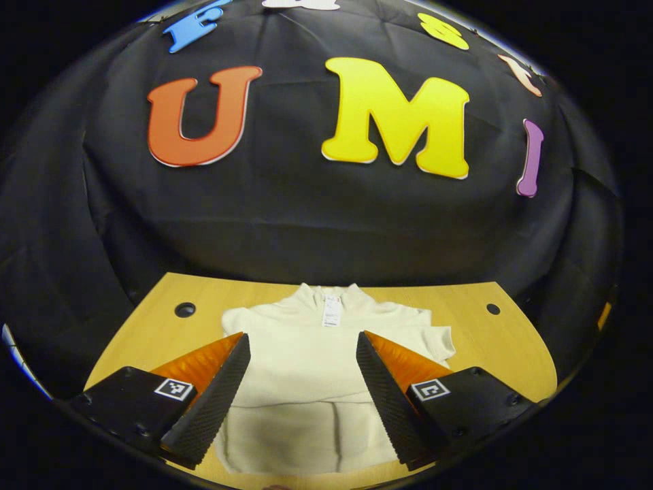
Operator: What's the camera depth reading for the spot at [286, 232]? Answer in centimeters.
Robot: 48.0 centimetres.
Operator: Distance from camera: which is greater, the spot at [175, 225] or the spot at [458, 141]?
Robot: The spot at [175, 225].
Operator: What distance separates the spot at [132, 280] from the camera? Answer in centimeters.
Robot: 53.9 centimetres.
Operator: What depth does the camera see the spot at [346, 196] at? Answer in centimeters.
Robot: 44.3 centimetres.
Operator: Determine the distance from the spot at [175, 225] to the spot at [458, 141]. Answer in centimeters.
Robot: 72.9 centimetres.
